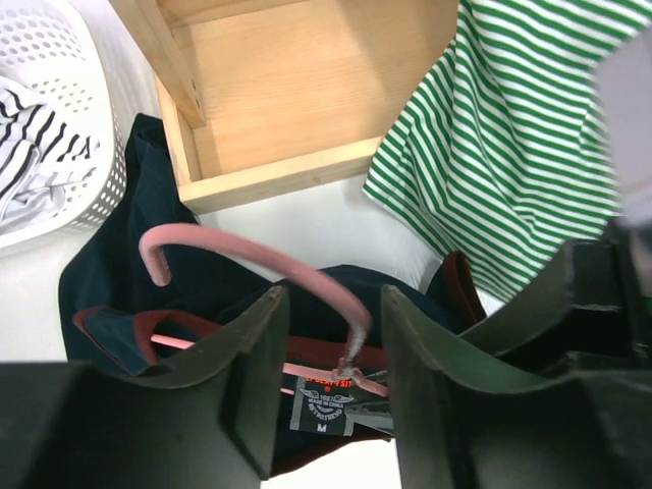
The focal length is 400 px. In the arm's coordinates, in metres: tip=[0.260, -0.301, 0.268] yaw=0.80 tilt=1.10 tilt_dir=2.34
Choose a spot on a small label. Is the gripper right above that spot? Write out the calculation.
Small label: at (322, 403)
Where the gripper would land: (323, 319)
Gap right in the image ≈ -0.001 m
Gap up in the image ≈ -0.062 m
Image right, in the arm's axes = (cos(yaw), sin(yaw)) = (cos(0.80), sin(0.80)) = (0.697, 0.717)
Image up, in the arm's axes = (-sin(yaw), cos(yaw)) = (-0.717, 0.697)
Move = gap right · image right + gap up · image up = -0.001 · (0.697, 0.717) + (-0.062) · (-0.717, 0.697) = (0.044, -0.044) m
Goal = tip + move = (0.260, -0.301) + (0.044, -0.044) = (0.304, -0.345) m
Distance to move = √(0.044² + (-0.044)²) = 0.062 m
Lined up (within 0.02 m)? 0.062 ≥ 0.02, so no
